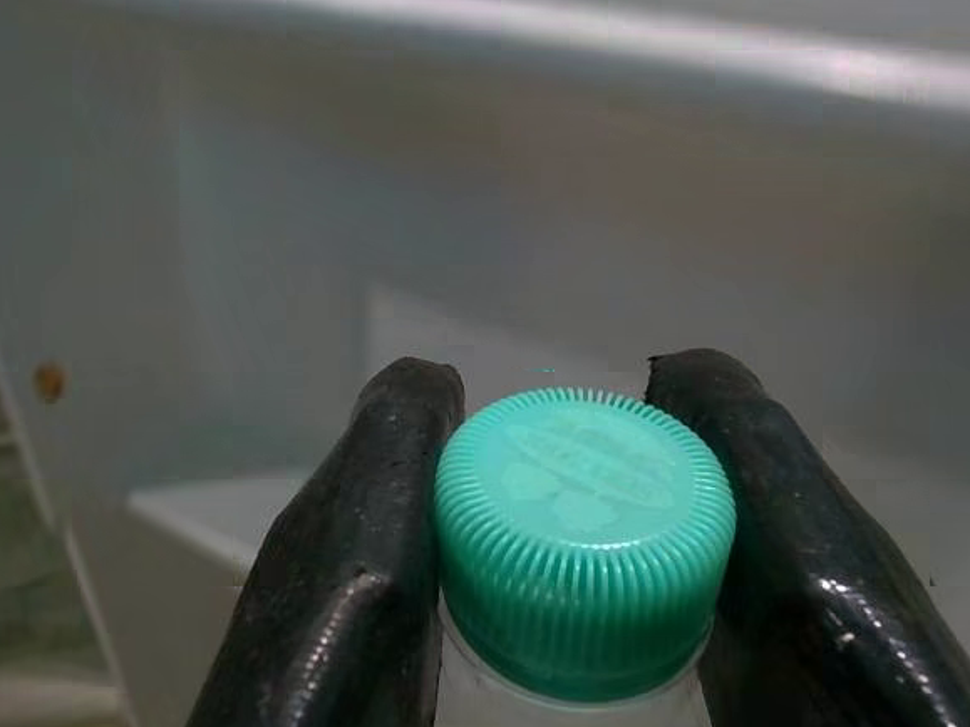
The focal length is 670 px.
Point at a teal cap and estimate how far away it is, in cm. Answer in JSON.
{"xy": [583, 538], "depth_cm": 6.0}
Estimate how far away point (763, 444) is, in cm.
6.9
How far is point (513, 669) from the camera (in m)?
0.063
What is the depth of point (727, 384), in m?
0.080
